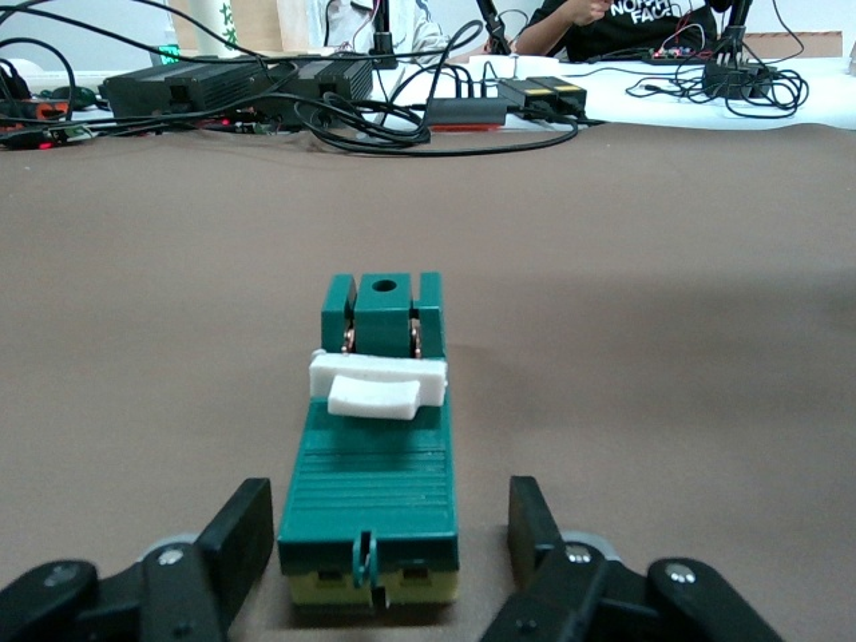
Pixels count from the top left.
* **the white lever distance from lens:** 14.1 centimetres
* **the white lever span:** 3.7 centimetres
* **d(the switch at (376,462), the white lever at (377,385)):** 2.0 centimetres
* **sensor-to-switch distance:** 13.9 centimetres
